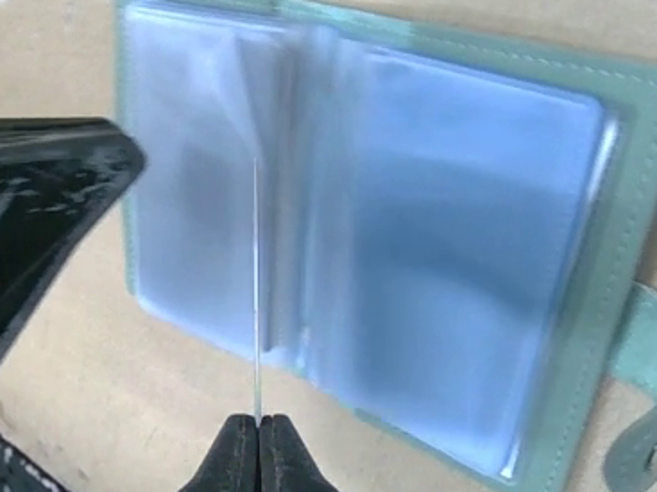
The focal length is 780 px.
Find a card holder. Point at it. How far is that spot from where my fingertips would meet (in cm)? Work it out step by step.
Where the fingertips would meet: pixel (258, 429), depth ≈ 15.0 cm
Card holder: pixel (387, 183), depth ≈ 17.9 cm
Forward = object depth − fingertip depth = 17.9 − 15.0 = 2.9 cm
Right of the fingertips ≈ 2.9 cm
Down from the fingertips ≈ -5.3 cm
Straight-line distance = √(forward² + right² + down²) = √(2.9² + 2.9² + (-5.3)²) = 6.7 cm
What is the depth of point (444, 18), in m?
0.167
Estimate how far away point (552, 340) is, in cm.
16.7
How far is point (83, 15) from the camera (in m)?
0.249
